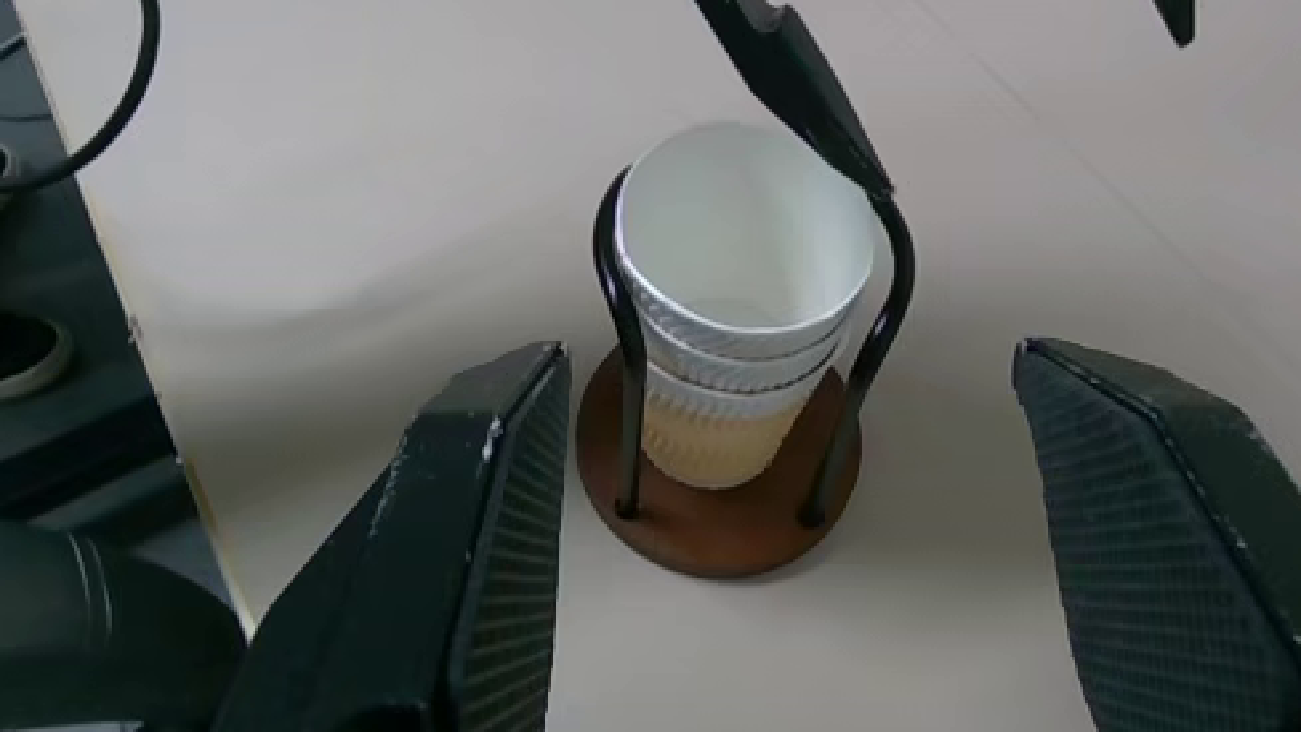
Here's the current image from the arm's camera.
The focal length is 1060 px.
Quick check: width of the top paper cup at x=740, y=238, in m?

0.069 m

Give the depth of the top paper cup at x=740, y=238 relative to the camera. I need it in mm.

306 mm

